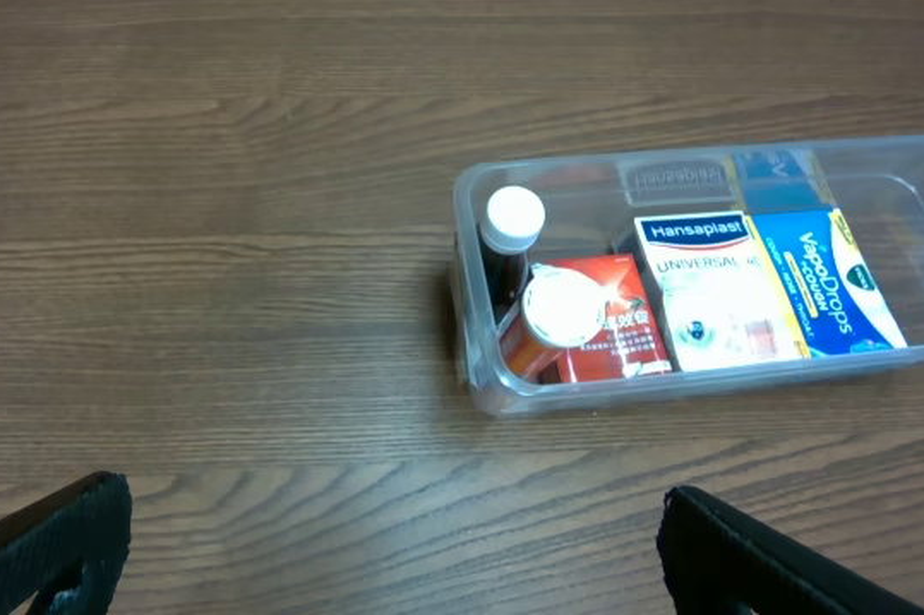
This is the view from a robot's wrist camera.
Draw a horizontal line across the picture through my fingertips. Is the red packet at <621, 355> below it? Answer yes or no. no
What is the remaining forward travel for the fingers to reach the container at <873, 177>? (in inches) 11.5 in
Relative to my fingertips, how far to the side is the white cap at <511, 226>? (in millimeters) 59 mm right
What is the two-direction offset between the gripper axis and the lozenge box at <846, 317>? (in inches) 11.5 in right and 3.5 in down
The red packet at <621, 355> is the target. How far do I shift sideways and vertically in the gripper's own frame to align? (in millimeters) 138 mm right and 101 mm down
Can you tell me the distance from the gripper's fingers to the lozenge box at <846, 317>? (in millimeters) 392 mm
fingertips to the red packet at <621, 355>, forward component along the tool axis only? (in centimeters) 21.7 cm
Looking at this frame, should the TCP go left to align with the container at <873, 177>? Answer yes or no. no
